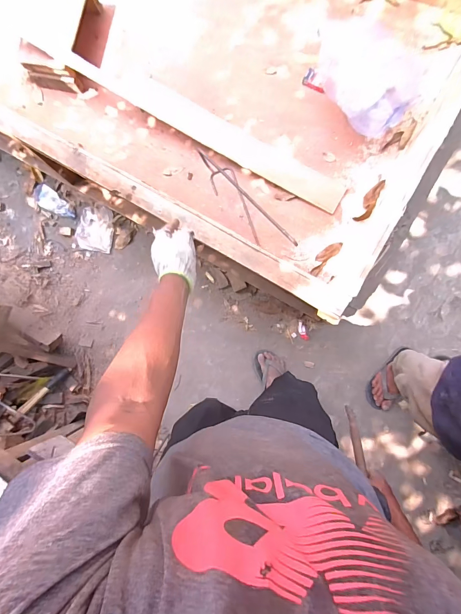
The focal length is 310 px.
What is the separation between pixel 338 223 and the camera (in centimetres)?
124.6

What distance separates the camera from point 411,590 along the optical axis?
203 millimetres

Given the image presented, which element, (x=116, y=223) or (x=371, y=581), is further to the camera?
(x=116, y=223)

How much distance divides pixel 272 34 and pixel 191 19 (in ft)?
1.157

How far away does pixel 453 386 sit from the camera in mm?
571

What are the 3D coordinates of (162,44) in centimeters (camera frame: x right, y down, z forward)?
(-28.6, -110.6, 133.2)

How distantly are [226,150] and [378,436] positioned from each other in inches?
51.23

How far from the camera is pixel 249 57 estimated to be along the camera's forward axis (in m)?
1.291

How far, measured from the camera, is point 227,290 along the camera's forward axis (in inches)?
53.57

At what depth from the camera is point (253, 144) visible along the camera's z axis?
1.296 m

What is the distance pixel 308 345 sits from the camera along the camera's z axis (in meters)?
1.309

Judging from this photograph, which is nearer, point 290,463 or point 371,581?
point 371,581

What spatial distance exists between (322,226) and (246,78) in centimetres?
68.7

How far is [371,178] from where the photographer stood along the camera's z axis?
1.228 metres

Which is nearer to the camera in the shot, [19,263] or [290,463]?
[290,463]

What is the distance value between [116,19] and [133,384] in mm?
1723

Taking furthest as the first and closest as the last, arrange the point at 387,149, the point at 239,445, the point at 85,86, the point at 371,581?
1. the point at 85,86
2. the point at 387,149
3. the point at 239,445
4. the point at 371,581

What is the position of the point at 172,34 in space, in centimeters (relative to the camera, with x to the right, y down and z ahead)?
(-24.7, -115.0, 133.5)

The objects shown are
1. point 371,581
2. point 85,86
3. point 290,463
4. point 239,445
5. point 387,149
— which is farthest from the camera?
point 85,86

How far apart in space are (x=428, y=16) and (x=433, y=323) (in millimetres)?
1164

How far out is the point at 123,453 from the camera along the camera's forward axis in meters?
0.272

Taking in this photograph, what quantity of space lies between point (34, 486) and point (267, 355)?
108.9 centimetres

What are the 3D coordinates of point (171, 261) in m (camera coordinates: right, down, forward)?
(-0.096, -0.074, 0.511)
